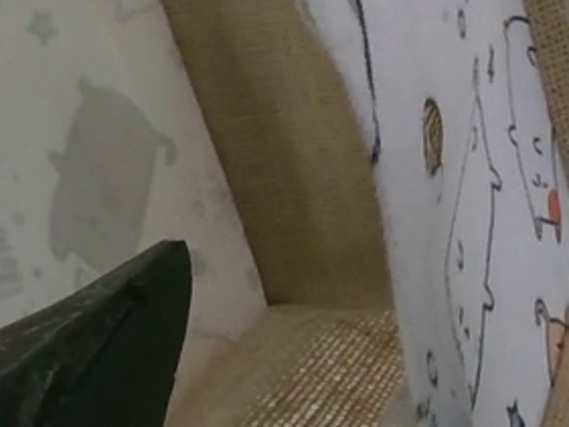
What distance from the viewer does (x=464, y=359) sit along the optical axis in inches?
5.84

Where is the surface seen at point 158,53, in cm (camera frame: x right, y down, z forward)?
(-4.0, -5.2, 26.5)

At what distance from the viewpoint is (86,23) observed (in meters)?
0.241

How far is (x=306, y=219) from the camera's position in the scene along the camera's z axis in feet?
0.917

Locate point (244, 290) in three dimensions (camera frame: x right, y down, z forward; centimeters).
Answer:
(-1.3, 2.6, 27.9)

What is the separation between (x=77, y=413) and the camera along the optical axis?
4.08 inches

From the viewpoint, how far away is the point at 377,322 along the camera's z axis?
0.217 metres

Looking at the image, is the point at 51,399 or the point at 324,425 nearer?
the point at 51,399

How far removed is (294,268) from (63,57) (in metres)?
0.108

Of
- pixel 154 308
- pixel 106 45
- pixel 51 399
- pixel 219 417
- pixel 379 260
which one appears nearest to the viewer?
pixel 51 399

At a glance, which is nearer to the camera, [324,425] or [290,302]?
[324,425]

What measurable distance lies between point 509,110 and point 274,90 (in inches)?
3.68

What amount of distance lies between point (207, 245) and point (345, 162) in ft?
0.173

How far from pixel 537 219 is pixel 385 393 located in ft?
0.203

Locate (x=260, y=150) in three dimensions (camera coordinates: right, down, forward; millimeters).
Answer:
(-8, -22, 277)

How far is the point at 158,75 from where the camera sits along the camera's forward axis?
0.865ft

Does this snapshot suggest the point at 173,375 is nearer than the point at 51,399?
No

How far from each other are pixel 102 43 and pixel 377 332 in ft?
0.391

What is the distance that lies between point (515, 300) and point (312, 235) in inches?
4.29

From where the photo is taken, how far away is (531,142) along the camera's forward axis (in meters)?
0.210

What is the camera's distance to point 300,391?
0.186 m

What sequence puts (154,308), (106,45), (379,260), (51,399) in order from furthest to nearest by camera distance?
(379,260), (106,45), (154,308), (51,399)

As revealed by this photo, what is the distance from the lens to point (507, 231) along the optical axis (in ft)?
0.598
